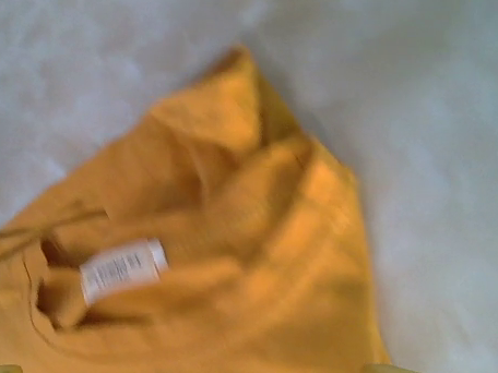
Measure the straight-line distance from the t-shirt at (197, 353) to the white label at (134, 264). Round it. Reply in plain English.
About 2 in apart.
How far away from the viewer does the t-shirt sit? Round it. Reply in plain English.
The t-shirt sits about 8 in away.
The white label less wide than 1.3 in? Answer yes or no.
yes
